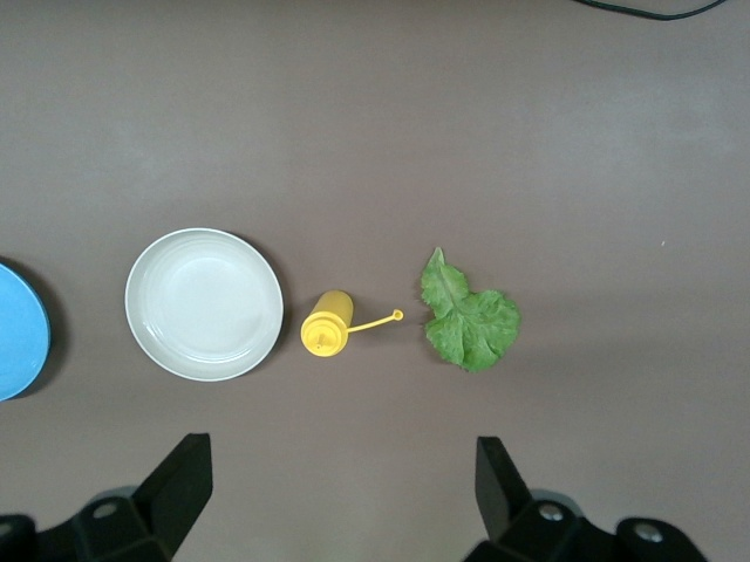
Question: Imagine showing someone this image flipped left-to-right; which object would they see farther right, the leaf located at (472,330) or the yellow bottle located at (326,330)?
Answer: the yellow bottle

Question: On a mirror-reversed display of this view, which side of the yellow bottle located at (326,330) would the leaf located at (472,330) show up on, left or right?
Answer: left

